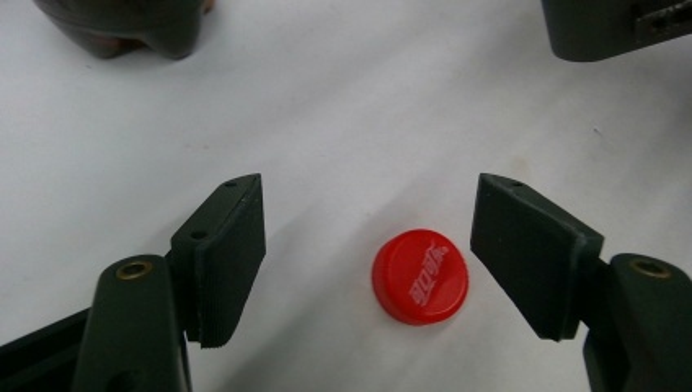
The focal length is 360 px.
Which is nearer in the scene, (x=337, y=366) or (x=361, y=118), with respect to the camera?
(x=337, y=366)

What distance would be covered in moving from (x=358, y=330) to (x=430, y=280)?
28mm

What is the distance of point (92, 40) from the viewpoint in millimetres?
120

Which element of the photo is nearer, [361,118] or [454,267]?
[454,267]

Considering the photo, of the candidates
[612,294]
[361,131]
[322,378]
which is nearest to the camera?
[612,294]

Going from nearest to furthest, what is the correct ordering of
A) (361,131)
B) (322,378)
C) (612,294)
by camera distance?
1. (612,294)
2. (322,378)
3. (361,131)

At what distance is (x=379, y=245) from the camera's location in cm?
12.4

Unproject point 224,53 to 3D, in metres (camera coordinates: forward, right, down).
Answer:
(0.137, -0.047, -0.056)

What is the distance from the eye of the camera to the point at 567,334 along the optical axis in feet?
0.23

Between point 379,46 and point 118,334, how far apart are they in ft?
0.46

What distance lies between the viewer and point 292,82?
13.9cm

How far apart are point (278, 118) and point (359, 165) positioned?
0.04 meters

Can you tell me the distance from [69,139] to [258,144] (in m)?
0.06

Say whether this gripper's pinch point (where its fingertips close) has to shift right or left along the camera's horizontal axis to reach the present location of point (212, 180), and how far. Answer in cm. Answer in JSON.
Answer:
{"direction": "left", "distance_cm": 5.5}

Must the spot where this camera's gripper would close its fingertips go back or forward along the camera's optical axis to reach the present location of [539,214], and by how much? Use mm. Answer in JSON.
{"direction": "back", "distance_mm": 36}

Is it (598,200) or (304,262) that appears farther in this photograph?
(598,200)

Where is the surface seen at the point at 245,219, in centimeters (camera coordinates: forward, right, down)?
(8.1, -2.3, 0.5)

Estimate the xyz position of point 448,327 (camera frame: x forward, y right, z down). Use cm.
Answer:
(12.0, 3.4, 4.4)

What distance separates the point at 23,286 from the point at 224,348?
0.06 metres

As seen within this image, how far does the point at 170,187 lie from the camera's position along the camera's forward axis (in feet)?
0.38

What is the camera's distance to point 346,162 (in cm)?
13.2

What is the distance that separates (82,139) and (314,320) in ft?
0.32

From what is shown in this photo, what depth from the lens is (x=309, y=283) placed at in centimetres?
11.5

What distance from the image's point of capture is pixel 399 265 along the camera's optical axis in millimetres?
115

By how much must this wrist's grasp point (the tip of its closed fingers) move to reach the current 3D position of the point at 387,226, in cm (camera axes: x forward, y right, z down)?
(1.5, 0.5, 0.9)

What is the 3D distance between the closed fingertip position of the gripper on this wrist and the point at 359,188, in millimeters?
19

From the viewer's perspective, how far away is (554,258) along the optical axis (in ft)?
0.23
